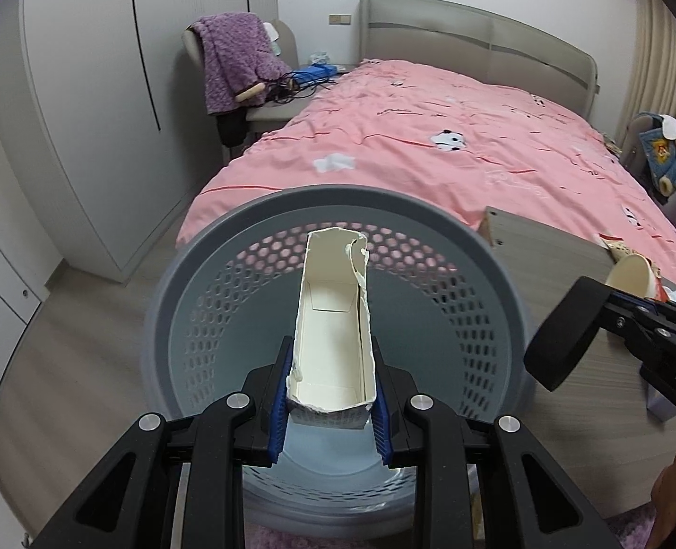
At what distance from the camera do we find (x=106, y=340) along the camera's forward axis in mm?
826

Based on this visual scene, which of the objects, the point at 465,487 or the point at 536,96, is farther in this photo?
the point at 536,96

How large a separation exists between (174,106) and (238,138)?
1.292 ft

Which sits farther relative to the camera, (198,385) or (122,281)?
(122,281)

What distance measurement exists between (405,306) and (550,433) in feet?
0.636

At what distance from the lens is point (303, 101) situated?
3.523 feet

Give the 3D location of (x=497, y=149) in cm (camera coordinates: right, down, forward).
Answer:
(38.8, -30.4, 58.1)

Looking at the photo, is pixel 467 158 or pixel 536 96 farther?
pixel 536 96

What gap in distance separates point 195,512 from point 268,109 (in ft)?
4.093

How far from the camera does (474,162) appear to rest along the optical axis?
20.29 inches

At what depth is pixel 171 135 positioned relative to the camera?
107.7 cm

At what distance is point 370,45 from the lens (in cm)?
157.2

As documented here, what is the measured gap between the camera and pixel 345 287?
0.380 ft

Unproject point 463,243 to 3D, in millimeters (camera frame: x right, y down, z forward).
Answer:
(103, -26, 222)

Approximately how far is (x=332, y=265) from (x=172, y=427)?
0.283 ft

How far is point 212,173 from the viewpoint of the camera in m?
1.471

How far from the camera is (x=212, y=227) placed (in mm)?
216

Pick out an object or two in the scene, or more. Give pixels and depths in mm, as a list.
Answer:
- torn-open carton (334, 322): 104 mm
- bed (446, 147): 549 mm
- grey basket (493, 265): 198 mm
